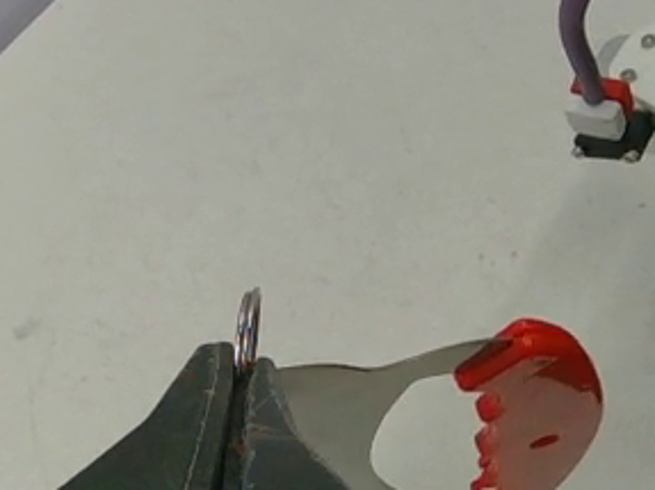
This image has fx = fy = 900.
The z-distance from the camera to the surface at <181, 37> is 28 inches.
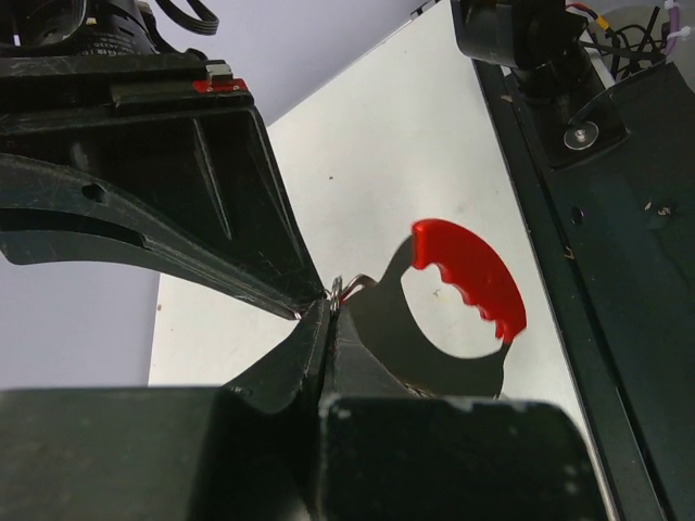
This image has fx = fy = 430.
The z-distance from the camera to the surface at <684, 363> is 12 inches.
